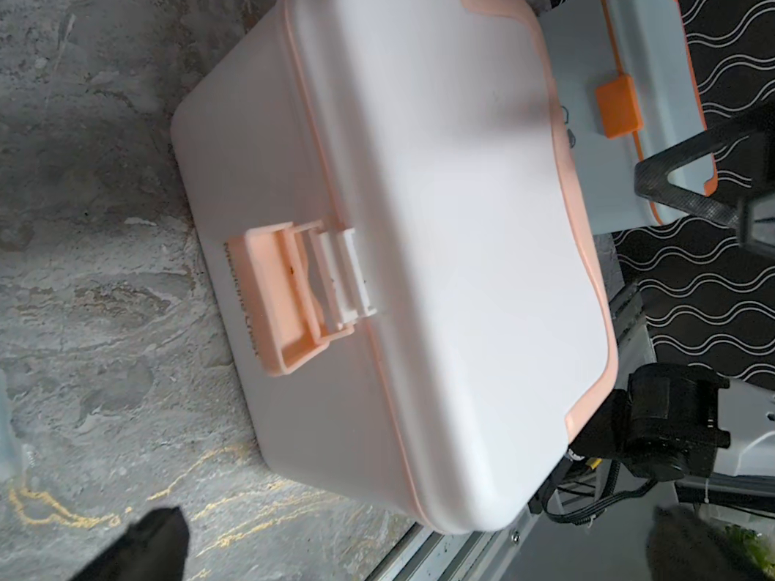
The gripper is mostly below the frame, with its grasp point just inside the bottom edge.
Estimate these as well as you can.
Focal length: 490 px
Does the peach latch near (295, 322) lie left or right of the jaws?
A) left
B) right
A
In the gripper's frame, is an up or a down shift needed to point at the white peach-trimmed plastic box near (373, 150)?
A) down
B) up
B
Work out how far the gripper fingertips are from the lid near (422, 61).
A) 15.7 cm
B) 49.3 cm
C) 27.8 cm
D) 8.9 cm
A
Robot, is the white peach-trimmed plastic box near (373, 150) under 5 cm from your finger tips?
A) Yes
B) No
B
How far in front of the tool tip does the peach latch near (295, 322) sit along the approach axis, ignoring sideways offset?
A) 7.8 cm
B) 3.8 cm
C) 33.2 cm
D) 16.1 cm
A
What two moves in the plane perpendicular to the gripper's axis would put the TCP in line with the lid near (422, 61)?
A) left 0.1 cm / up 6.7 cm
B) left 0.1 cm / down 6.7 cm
A
